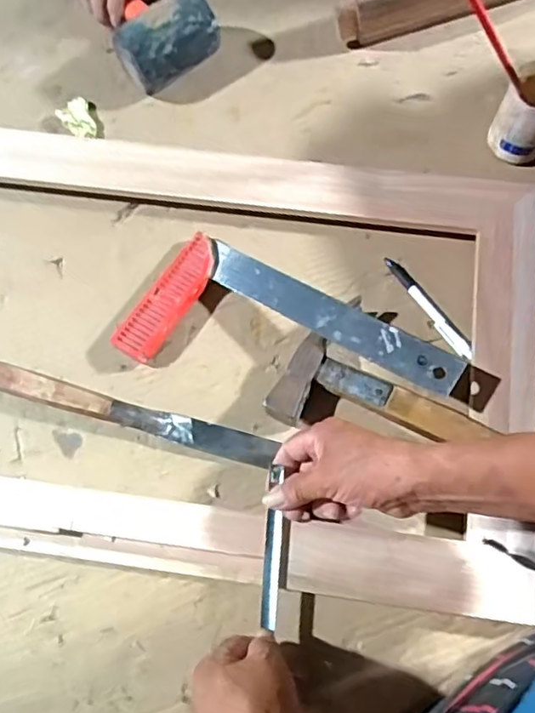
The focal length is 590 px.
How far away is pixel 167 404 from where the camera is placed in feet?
1.84

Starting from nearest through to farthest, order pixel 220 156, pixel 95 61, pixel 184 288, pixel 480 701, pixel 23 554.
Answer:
pixel 480 701
pixel 23 554
pixel 184 288
pixel 220 156
pixel 95 61

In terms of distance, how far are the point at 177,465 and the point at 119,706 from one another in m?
0.21

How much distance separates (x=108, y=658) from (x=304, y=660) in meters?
0.17

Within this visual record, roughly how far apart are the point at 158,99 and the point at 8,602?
549 millimetres

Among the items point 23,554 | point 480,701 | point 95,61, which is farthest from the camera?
point 95,61

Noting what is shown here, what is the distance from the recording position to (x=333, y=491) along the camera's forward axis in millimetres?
455

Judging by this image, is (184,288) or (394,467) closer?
(394,467)

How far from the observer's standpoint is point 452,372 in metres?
0.51

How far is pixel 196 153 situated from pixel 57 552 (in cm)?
42.4

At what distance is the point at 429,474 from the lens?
1.385 ft

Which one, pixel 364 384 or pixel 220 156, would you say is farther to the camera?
pixel 220 156

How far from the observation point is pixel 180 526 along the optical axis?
19.56 inches

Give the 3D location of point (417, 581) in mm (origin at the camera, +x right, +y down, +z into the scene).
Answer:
(125, 188, 476)

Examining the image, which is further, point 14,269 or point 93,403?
point 14,269

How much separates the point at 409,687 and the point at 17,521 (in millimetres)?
363

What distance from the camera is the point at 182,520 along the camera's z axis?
0.50m

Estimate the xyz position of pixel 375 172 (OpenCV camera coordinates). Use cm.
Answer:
(11.2, -18.8, 62.7)

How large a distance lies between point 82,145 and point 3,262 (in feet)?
0.50

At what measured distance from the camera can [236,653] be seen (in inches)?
16.66

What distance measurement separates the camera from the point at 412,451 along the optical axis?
1.428 feet

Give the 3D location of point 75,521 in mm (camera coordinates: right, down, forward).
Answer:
(-167, 144, 502)

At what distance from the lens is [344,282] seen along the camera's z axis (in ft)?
2.00
